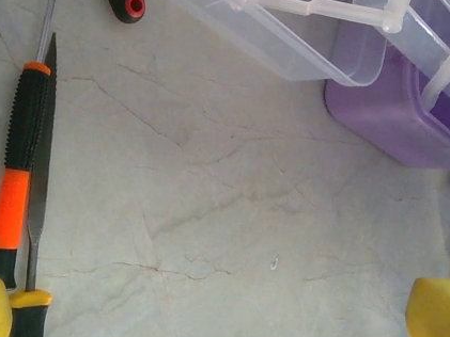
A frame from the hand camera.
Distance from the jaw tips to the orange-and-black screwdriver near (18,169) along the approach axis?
83 mm

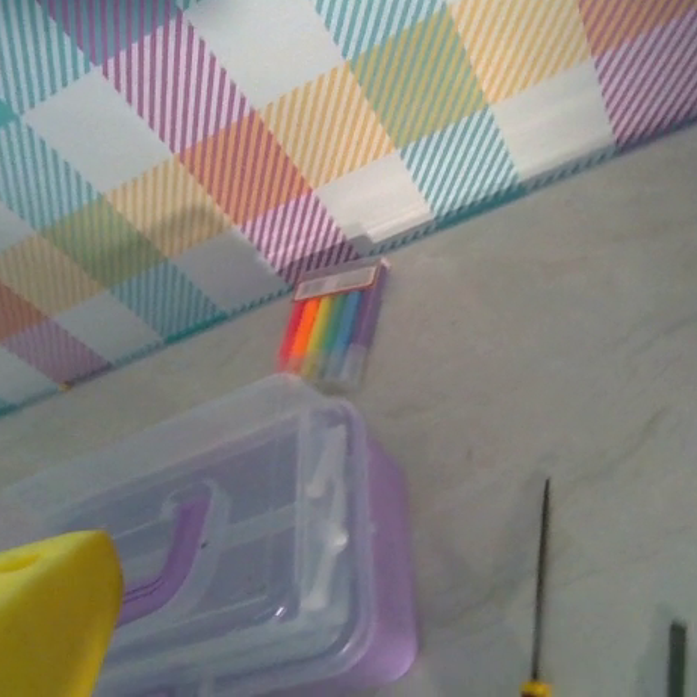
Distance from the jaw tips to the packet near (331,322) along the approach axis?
407 mm

